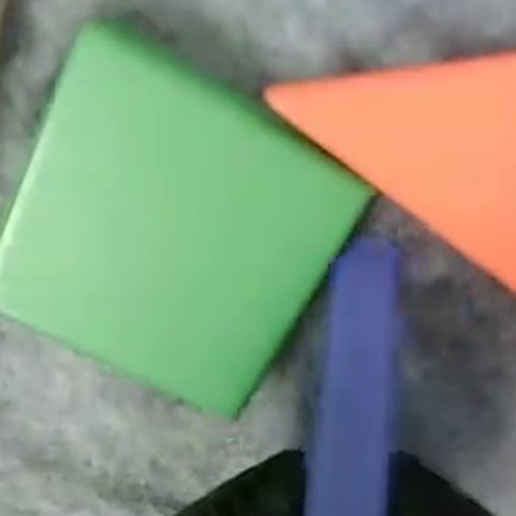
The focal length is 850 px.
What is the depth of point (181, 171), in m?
0.099
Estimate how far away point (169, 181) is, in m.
0.099
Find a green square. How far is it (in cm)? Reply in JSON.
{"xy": [175, 228], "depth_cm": 10.1}
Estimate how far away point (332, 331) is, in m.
0.105
